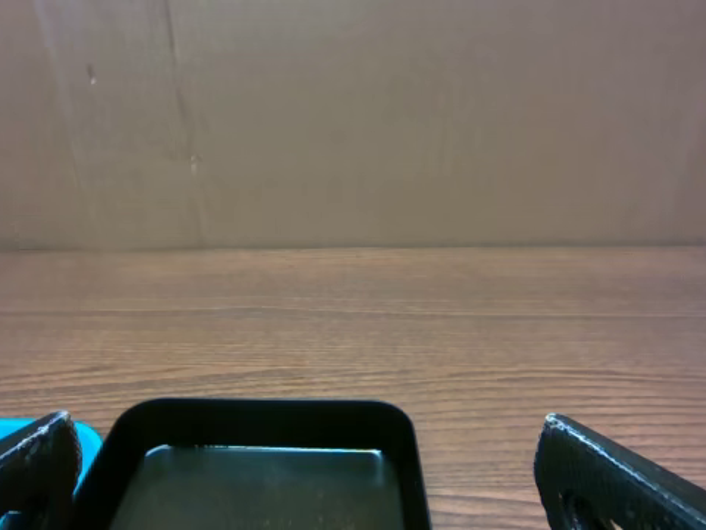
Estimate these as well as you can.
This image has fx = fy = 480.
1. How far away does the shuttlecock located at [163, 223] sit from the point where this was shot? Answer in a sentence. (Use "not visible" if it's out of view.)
not visible
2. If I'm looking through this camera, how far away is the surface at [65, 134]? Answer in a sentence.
In this image, the depth of the surface at [65, 134] is roughly 57.2 cm.
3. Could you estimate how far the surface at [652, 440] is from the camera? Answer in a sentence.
The surface at [652, 440] lies at roughly 35.1 cm from the camera.
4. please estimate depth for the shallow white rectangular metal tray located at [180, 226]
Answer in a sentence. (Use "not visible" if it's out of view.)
not visible
